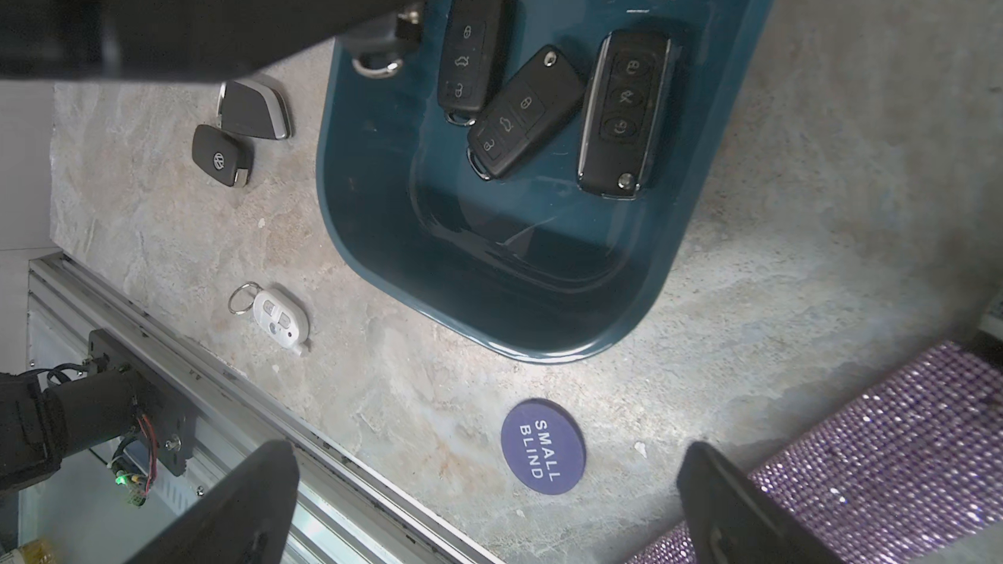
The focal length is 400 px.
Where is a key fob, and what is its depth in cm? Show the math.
Pixel: (529, 110)
Edges: (498, 92), (547, 141)
Size in pixels = sqrt((547 - 498)^2 + (141 - 92)^2) = 69 px
Real size ≈ 3.5 cm
Depth = focal length * real size / size in pixels = 400 * 3.5 / 69 = 20.3 cm
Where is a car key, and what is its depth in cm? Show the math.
Pixel: (474, 31)
Edges: (443, 45), (503, 57)
Size in pixels = sqrt((503 - 443)^2 + (57 - 45)^2) = 61 px
Real size ≈ 3.4 cm
Depth = focal length * real size / size in pixels = 400 * 3.4 / 61 = 22.3 cm
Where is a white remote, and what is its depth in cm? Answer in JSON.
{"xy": [280, 316], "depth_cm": 31.1}
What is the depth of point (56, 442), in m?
0.350
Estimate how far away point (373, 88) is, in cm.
21.1
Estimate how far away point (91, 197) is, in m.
0.482
